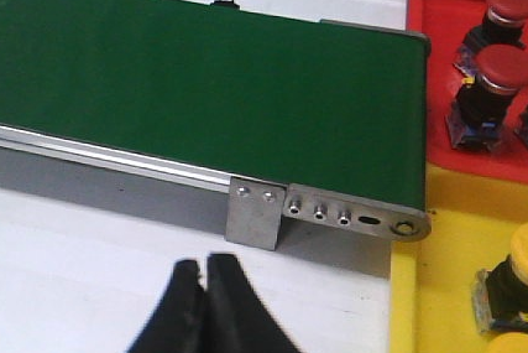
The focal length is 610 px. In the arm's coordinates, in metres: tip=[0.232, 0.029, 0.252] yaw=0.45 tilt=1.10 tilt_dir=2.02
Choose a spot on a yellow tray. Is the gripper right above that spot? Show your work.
Yellow tray: at (435, 351)
Where the gripper would land: below the image
Gap right in the image ≈ 0.129 m
Gap up in the image ≈ 0.094 m
Image right, in the arm's axes = (cos(yaw), sin(yaw)) = (cos(0.45), sin(0.45)) = (0.900, 0.435)
Image up, in the arm's axes = (-sin(yaw), cos(yaw)) = (-0.435, 0.900)
Move = gap right * image right + gap up * image up = 0.129 * (0.900, 0.435) + 0.094 * (-0.435, 0.900) = (0.075, 0.141) m
New position = tip + move = (0.232, 0.029) + (0.075, 0.141) = (0.307, 0.170) m
Distance to move = sqrt(0.075^2 + 0.141^2) = 0.160 m
Lined up (within 0.02 m)? 0.160 >= 0.02, so no
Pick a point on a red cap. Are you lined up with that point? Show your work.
Red cap: at (510, 0)
Where the gripper would land: below the image
Gap right in the image ≈ 0.220 m
Gap up in the image ≈ 0.319 m
Image right, in the arm's axes = (cos(yaw), sin(yaw)) = (cos(0.45), sin(0.45)) = (0.900, 0.435)
Image up, in the arm's axes = (-sin(yaw), cos(yaw)) = (-0.435, 0.900)
Move = gap right * image right + gap up * image up = 0.220 * (0.900, 0.435) + 0.319 * (-0.435, 0.900) = (0.059, 0.383) m
New position = tip + move = (0.232, 0.029) + (0.059, 0.383) = (0.291, 0.412) m
Distance to move = sqrt(0.059^2 + 0.383^2) = 0.388 m
Lined up (within 0.02 m)? 0.388 >= 0.02, so no
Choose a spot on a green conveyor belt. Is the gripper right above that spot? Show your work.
Green conveyor belt: at (233, 91)
Where the gripper would land: below the image
Gap right in the image ≈ 0.016 m
Gap up in the image ≈ 0.235 m
Image right, in the arm's axes = (cos(yaw), sin(yaw)) = (cos(0.45), sin(0.45)) = (0.900, 0.435)
Image up, in the arm's axes = (-sin(yaw), cos(yaw)) = (-0.435, 0.900)
Move = gap right * image right + gap up * image up = 0.016 * (0.900, 0.435) + 0.235 * (-0.435, 0.900) = (-0.088, 0.218) m
New position = tip + move = (0.232, 0.029) + (-0.088, 0.218) = (0.144, 0.247) m
Distance to move = sqrt((-0.088)^2 + 0.218^2) = 0.235 m
Lined up (within 0.02 m)? 0.235 >= 0.02, so no
